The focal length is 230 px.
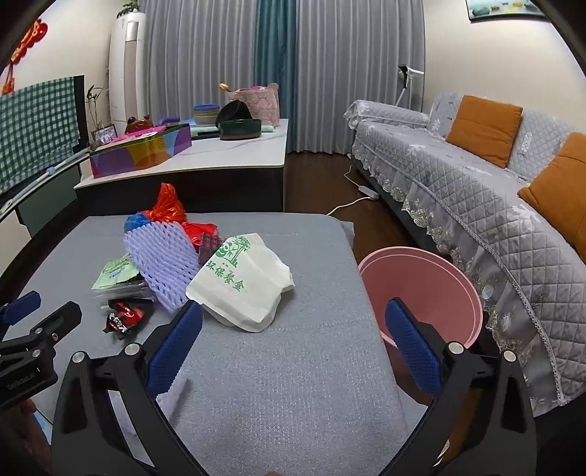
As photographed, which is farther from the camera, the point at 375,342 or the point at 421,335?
the point at 375,342

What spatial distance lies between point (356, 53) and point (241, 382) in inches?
97.49

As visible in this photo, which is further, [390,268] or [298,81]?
[298,81]

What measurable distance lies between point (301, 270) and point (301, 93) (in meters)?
2.081

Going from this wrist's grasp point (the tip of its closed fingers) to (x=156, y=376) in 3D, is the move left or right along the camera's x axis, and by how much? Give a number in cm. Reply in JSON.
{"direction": "left", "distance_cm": 4.9}

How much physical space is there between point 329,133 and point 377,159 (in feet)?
3.573

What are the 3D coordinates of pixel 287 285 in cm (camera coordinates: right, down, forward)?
(-0.6, 5.2, 25.6)

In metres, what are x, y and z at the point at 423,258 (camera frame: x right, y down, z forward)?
(0.271, 0.037, 0.410)

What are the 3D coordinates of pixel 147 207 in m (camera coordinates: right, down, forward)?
(-0.331, -0.075, 0.433)

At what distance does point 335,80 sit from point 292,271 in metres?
2.156

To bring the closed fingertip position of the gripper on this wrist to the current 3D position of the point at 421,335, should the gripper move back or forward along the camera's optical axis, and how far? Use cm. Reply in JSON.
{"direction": "back", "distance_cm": 5.6}

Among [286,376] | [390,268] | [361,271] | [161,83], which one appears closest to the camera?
[286,376]

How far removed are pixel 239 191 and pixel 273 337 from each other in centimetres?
29.1

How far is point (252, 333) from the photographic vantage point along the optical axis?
0.754ft

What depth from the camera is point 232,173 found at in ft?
1.314

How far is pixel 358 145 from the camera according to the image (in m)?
1.513

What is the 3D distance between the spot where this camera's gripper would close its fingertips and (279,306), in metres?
0.140

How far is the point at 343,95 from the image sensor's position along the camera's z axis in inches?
71.47

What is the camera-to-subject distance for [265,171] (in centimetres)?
40.2

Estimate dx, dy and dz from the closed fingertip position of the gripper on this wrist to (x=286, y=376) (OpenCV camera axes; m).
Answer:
(-0.008, 0.095, 0.060)

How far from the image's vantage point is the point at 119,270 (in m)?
0.239

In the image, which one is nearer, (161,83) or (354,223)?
(354,223)

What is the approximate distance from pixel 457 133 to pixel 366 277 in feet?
4.268

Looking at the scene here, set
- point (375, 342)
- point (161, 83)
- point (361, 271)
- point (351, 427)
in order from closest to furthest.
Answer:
point (351, 427) → point (375, 342) → point (361, 271) → point (161, 83)

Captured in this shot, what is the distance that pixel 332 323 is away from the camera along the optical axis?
24.1 centimetres

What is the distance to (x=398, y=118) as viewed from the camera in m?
1.467

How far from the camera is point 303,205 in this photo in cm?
117.9
